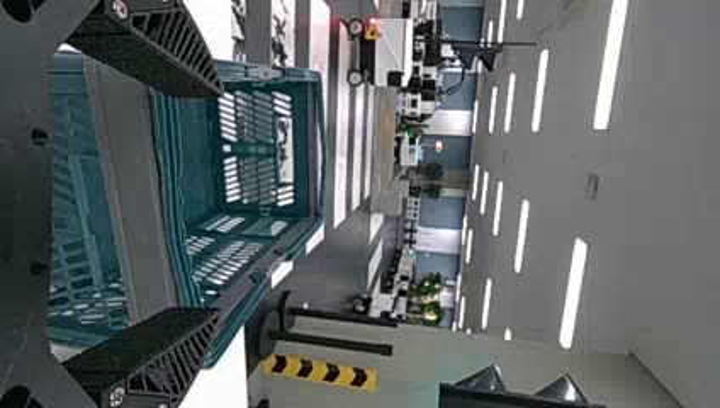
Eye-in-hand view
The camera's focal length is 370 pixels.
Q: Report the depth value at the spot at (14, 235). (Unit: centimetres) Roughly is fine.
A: I'd estimate 12 centimetres.
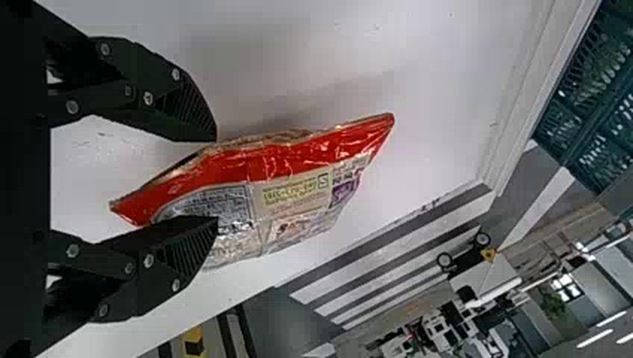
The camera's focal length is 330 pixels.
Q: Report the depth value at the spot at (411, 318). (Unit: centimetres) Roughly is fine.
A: I'd estimate 738 centimetres.
